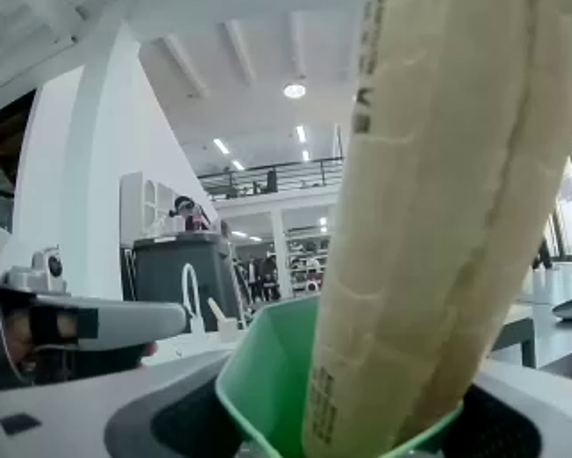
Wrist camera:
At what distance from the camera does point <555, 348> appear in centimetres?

104

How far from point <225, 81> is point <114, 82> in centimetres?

614

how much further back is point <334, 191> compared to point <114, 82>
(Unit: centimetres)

556

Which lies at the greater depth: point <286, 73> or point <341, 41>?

point <286, 73>

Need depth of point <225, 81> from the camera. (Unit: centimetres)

664

